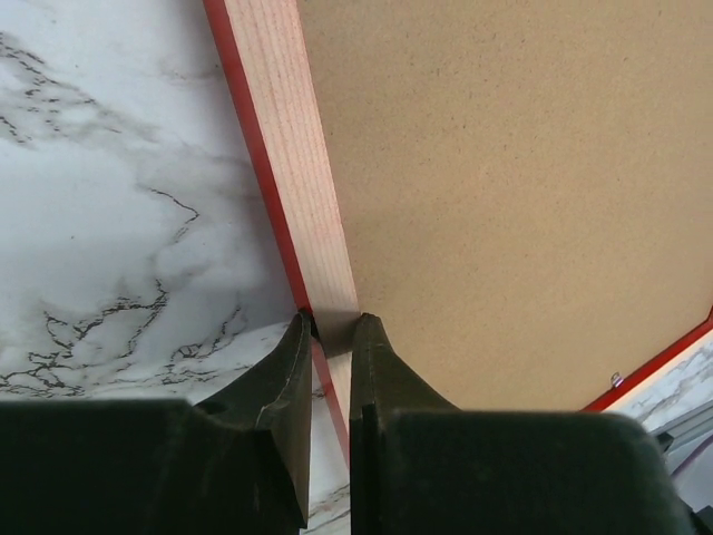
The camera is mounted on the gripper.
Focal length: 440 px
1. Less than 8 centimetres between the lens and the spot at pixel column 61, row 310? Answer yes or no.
no
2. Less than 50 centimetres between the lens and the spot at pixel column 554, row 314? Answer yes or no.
yes
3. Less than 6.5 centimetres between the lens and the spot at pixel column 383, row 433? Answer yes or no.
yes
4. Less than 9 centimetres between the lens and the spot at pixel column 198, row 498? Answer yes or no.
yes
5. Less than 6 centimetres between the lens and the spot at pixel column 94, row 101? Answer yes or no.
no
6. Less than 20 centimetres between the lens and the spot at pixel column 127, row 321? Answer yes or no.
yes
